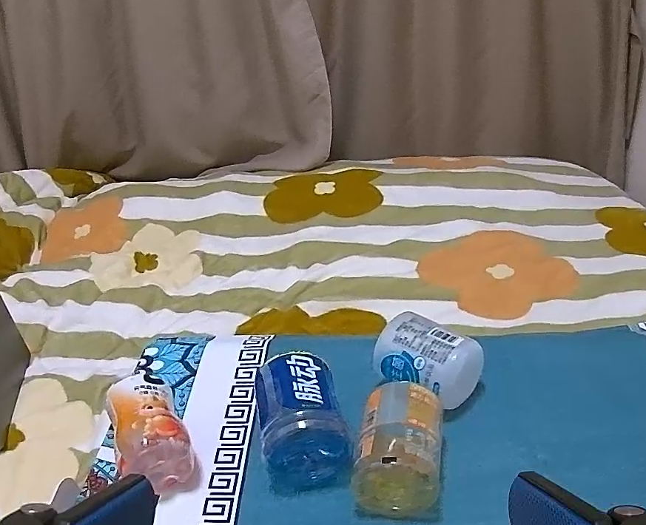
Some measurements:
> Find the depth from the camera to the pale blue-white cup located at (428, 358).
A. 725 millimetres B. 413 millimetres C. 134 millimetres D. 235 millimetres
B.
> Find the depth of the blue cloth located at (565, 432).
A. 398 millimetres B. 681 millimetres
A.
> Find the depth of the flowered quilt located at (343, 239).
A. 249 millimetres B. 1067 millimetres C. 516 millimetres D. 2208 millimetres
B.
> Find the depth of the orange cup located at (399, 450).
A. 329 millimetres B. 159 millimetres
A.
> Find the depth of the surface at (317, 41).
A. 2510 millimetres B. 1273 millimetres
B.
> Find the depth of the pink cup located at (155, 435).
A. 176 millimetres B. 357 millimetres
B.
